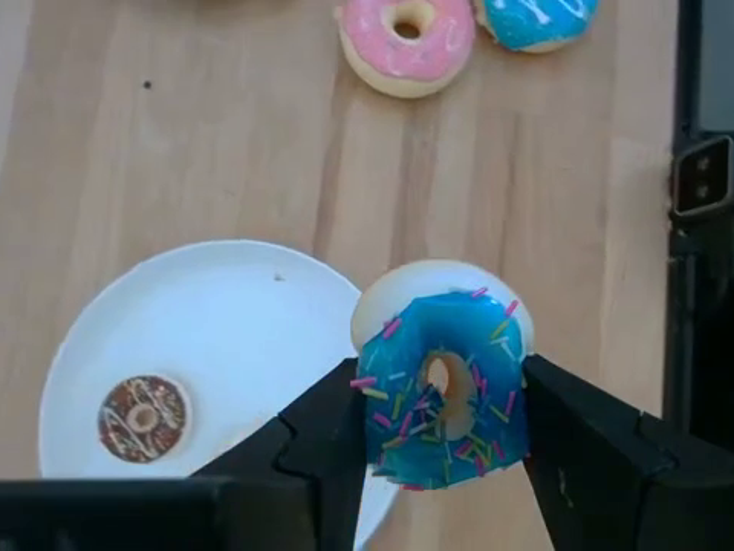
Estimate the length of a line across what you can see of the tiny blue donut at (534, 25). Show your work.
True span ≈ 6.7 cm
Edge pixels: (483, 26), (587, 26)
Span in the image = 587 − 483 = 104 px
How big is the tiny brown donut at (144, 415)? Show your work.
True span ≈ 4.8 cm
Edge pixels: (98, 419), (188, 419)
Span in the image = 188 − 98 = 90 px
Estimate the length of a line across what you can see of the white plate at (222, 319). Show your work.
True span ≈ 17.8 cm
Edge pixels: (40, 456), (318, 262)
Span in the image = √((318 − 40)² + (456 − 262)²) = 339 px
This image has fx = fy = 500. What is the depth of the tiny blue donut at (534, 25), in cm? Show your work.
Depth = focal length × true span ÷ span in the image = 500 × 6.7 ÷ 104 = 32.2 cm
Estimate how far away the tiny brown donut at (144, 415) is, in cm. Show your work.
Depth = focal length × true span ÷ span in the image = 500 × 4.8 ÷ 90 = 26.7 cm
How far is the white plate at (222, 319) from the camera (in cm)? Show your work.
Depth = focal length × true span ÷ span in the image = 500 × 17.8 ÷ 339 = 26.3 cm
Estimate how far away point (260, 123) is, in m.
0.313
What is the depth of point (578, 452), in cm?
7.5
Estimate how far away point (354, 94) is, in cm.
32.4
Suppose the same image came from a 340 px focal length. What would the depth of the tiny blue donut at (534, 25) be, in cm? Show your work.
Depth = focal length × true span ÷ span in the image = 340 × 6.7 ÷ 104 = 21.9 cm
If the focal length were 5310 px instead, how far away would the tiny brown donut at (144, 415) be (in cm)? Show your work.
Depth = focal length × true span ÷ span in the image = 5310 × 4.8 ÷ 90 = 283.2 cm
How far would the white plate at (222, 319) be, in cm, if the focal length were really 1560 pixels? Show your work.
Depth = focal length × true span ÷ span in the image = 1560 × 17.8 ÷ 339 = 81.9 cm
